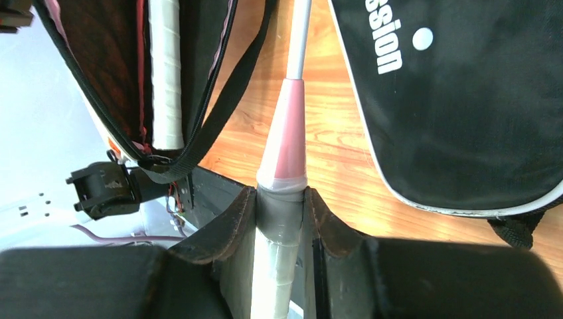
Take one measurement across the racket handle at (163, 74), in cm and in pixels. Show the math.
Physical size: about 2.2 cm
Opposite edges: (152, 75), (179, 74)
Apparent size = sqrt((179 - 152)^2 + (75 - 74)^2) = 27 px
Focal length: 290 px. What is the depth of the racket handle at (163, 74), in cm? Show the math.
Depth = focal length * physical size / apparent size = 290 * 2.2 / 27 = 23.6 cm
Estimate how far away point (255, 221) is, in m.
0.134
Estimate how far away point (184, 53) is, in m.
0.245
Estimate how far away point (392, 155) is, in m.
0.175
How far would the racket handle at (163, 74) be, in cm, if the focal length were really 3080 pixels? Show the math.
Depth = focal length * physical size / apparent size = 3080 * 2.2 / 27 = 251.0 cm
